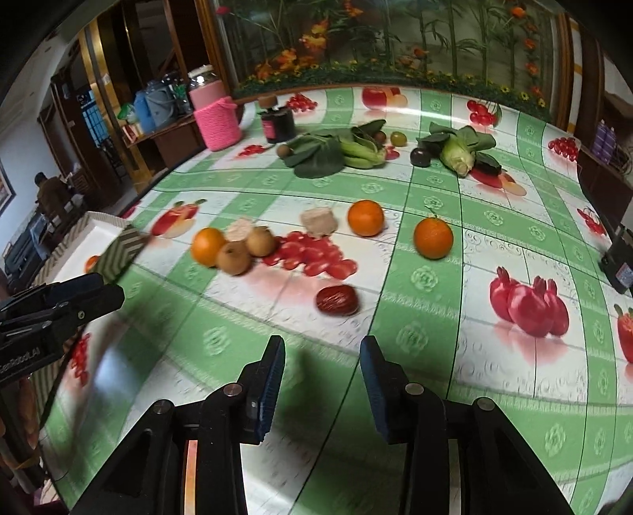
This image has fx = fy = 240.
How far does the oranges at (433,239) lie from the point of view of this shot? It's 15.8 centimetres away.
